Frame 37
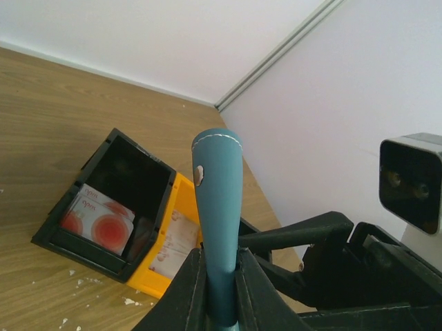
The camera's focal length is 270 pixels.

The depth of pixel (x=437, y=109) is 0.61 metres.
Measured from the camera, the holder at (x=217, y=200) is 0.08 metres away.
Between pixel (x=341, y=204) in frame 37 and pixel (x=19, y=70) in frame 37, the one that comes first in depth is pixel (x=19, y=70) in frame 37.
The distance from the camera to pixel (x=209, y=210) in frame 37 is 0.08 metres.
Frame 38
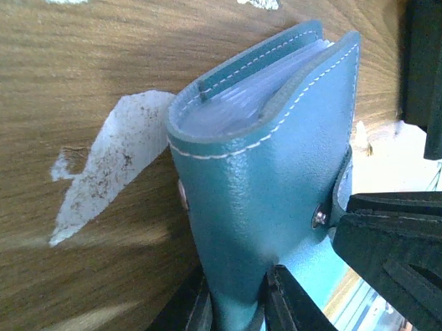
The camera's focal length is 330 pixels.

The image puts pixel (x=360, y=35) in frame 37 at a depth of 0.71 metres.
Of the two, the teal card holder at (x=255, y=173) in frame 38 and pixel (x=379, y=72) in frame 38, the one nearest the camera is the teal card holder at (x=255, y=173) in frame 38.
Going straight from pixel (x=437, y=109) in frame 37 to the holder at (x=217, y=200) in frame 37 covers 0.74 metres.
